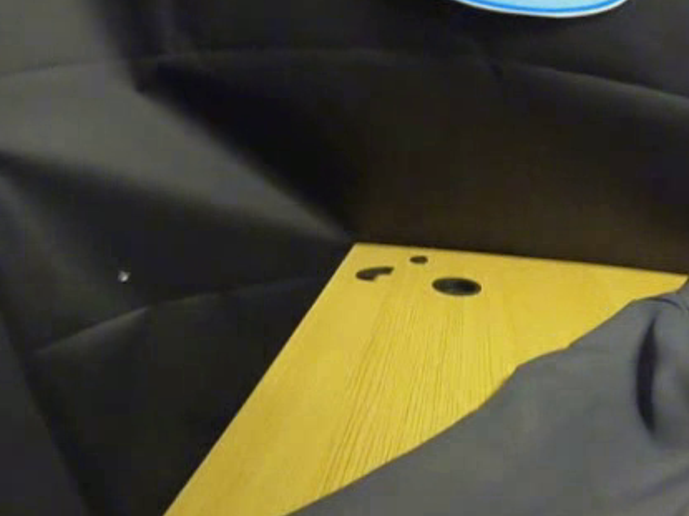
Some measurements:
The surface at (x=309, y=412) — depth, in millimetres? 355 mm
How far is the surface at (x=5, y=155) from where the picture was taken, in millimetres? 496 mm
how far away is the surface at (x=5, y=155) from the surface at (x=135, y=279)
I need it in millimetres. 232 mm
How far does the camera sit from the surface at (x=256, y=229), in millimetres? 653 mm
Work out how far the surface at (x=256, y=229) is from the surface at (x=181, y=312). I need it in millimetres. 150 mm
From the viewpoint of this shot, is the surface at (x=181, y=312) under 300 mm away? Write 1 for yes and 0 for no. 0
